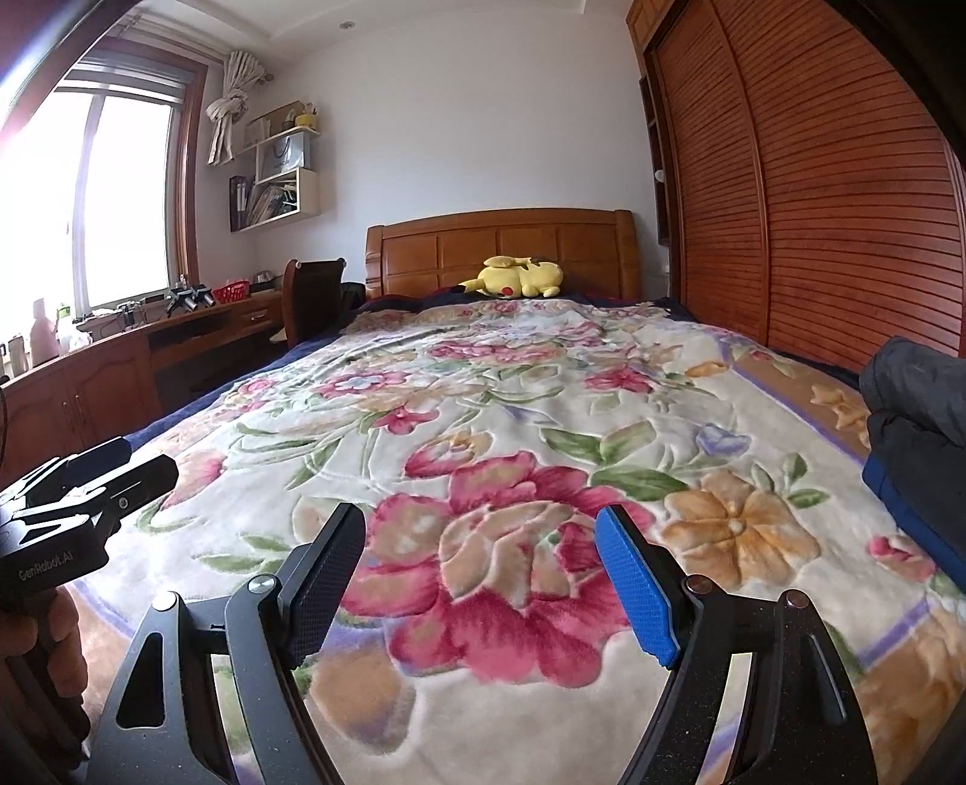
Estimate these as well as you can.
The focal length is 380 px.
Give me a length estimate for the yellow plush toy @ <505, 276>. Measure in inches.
15.6 inches
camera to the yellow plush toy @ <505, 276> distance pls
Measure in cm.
172.3 centimetres
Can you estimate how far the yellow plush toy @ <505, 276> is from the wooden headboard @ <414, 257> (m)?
0.550 metres
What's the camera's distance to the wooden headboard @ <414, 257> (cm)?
192.0 centimetres
